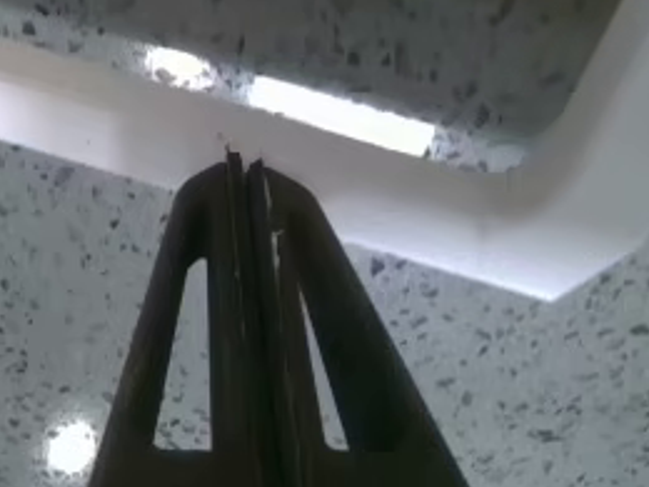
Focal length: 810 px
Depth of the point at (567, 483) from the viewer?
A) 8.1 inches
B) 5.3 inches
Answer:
A
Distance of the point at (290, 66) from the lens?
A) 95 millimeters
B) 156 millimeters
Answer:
B
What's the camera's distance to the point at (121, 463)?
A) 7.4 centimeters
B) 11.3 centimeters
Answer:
A
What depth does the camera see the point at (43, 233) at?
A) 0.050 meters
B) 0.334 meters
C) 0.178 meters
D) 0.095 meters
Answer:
C
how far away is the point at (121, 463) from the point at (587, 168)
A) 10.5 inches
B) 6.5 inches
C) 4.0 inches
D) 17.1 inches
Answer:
C
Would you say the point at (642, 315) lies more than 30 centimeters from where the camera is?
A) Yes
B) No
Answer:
B
